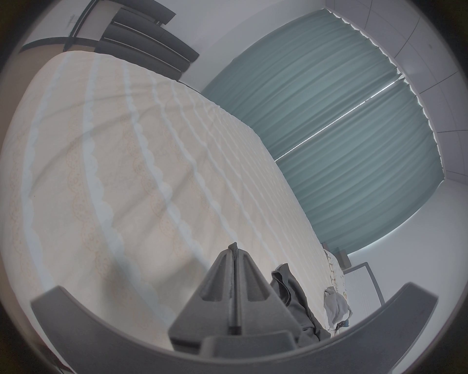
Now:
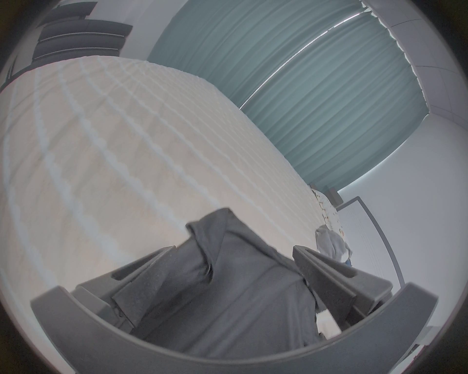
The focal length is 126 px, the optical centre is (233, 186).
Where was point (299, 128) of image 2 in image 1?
[323, 190]
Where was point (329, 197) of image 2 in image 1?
[338, 259]
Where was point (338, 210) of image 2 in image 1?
[345, 273]
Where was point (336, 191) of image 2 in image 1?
[346, 254]
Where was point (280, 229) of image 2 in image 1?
[304, 287]
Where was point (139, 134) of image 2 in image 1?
[237, 201]
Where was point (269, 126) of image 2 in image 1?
[297, 183]
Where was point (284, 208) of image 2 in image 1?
[307, 269]
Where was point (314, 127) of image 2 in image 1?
[337, 191]
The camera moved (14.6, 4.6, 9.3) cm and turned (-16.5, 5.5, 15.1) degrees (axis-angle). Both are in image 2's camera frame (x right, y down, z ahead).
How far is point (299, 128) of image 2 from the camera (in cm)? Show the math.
In image 1: (323, 190)
Lens distortion: too large to triangulate
Depth ~ 127.3 cm
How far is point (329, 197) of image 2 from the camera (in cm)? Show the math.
In image 1: (338, 259)
Lens distortion: too large to triangulate
Depth ~ 146.6 cm
